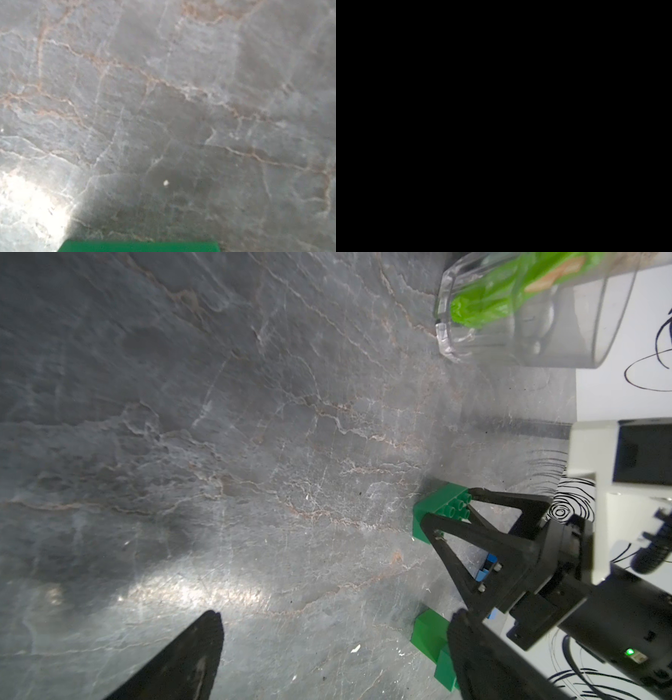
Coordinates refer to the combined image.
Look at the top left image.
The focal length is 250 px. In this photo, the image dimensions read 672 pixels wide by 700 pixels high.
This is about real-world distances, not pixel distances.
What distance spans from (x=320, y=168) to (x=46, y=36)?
111 millimetres

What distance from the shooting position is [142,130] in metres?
0.095

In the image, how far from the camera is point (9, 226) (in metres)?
0.097

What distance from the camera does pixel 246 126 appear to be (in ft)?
0.312

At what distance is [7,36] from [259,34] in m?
0.094

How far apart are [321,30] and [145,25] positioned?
6.0 centimetres

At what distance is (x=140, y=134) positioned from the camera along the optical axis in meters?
0.095

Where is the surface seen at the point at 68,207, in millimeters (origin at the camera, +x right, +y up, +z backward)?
(-42, -32, -97)

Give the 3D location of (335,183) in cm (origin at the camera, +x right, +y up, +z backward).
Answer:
(5.9, -1.9, -9.7)

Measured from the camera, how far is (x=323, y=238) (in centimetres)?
9.9

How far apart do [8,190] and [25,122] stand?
0.095 ft

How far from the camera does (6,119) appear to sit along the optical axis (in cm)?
9.3

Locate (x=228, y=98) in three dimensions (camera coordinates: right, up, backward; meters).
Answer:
(0.021, 0.009, -0.094)

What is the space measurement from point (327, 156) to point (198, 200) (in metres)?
0.048

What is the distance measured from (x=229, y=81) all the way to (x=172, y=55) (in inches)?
0.88

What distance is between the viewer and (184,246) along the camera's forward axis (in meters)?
0.096

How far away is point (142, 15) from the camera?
0.091m

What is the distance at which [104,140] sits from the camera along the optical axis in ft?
0.311
